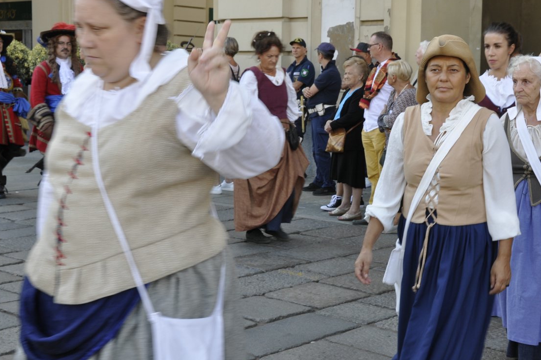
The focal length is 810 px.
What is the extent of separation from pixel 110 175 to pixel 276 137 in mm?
443

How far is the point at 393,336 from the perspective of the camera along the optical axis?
475 cm

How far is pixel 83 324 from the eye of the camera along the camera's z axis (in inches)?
83.1

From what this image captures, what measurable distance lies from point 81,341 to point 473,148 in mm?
1807

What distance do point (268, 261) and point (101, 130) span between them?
464 cm

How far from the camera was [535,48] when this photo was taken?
12.1 metres

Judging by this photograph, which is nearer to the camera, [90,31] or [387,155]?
[90,31]

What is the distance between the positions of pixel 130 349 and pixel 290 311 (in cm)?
319

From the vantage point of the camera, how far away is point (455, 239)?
10.6ft

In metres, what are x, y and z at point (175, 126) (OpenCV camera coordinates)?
(-0.25, -0.14, 2.11)

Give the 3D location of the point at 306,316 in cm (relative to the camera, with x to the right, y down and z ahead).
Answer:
(23, 87, 515)

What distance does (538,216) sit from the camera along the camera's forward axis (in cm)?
412

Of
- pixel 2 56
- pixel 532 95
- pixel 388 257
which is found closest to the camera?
pixel 532 95

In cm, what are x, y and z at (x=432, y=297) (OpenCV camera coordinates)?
(66, 48, 327)

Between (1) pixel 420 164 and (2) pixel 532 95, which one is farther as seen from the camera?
(2) pixel 532 95

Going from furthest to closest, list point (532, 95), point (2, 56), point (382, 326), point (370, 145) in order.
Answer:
point (2, 56) → point (370, 145) → point (382, 326) → point (532, 95)

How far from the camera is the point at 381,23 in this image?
418 inches

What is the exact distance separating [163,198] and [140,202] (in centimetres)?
6

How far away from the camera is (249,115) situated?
208 centimetres

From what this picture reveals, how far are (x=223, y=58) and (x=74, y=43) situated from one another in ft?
23.9

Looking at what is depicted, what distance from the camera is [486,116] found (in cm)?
327

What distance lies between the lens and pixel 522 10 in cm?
1212

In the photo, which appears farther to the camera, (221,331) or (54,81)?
(54,81)
